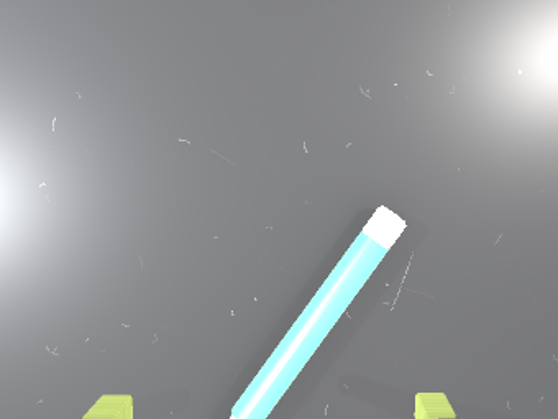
Camera-to-marker near 309,331 range? Round it. -> 19 cm
At what distance from the camera does the surface at 192,82 appear? Round it. -> 19 cm
The marker near 309,331 is how far from the surface at 112,391? Round it. -> 8 cm
Camera-to-surface at 112,391 range? Round it. -> 20 cm
